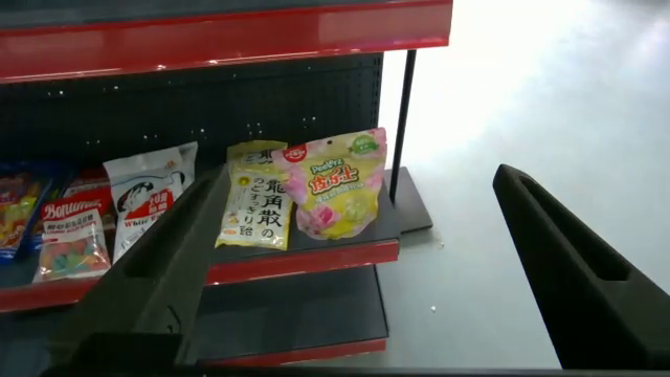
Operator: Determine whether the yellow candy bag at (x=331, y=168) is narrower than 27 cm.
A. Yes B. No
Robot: A
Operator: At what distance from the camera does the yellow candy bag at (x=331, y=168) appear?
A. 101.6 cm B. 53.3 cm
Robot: B
